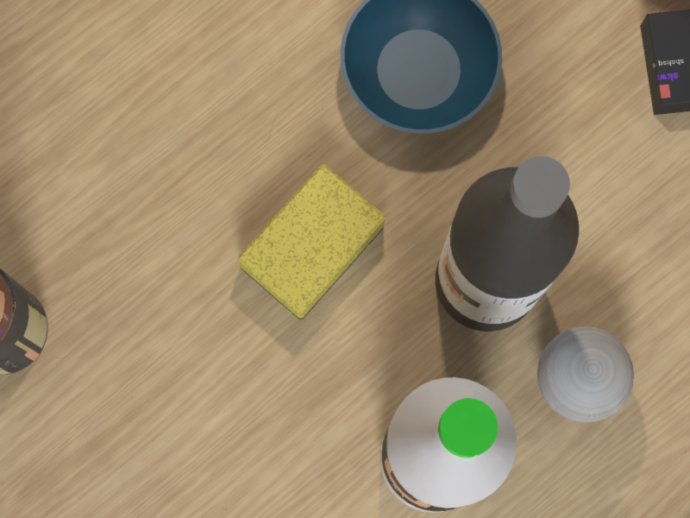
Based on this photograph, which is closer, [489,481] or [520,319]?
[489,481]

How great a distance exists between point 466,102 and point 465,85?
0.017m

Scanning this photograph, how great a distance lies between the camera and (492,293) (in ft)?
3.068

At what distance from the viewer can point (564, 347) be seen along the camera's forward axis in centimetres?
103.1

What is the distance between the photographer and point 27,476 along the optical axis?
1.070 meters

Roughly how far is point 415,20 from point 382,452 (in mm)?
330

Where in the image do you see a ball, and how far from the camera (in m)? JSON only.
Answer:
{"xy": [585, 374], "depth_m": 1.018}

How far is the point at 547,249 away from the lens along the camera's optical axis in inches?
34.61

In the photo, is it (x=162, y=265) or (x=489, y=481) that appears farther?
(x=162, y=265)

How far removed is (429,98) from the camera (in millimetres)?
1118

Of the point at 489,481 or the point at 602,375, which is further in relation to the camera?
the point at 602,375

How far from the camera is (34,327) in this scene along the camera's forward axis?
103.7cm

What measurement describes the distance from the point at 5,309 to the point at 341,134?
300mm

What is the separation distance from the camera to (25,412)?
3.536 feet

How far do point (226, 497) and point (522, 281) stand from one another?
29.8 centimetres

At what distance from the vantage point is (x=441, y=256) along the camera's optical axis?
40.81 inches

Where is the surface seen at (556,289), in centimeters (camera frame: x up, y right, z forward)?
(-2.2, 15.4, 109.6)

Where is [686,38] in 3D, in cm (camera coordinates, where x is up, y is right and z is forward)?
(16.1, 25.0, 110.2)
